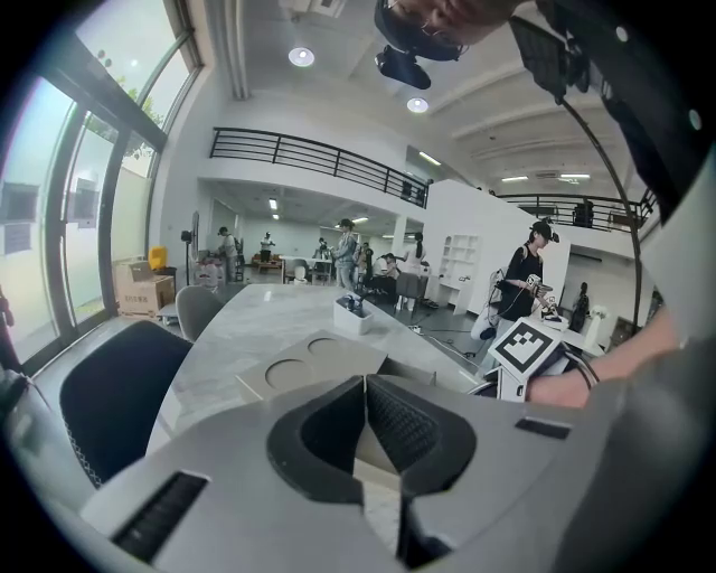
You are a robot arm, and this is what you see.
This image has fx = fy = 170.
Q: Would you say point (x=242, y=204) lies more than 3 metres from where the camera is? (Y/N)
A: Y
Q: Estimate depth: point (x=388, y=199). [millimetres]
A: It's 4394 millimetres away.
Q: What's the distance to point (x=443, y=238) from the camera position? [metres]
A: Point (x=443, y=238) sits about 4.151 metres away.
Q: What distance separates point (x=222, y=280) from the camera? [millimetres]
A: It's 3397 millimetres away.
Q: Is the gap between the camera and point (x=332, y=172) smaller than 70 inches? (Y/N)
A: N
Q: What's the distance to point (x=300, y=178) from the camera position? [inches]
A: Approximately 134.4 inches.
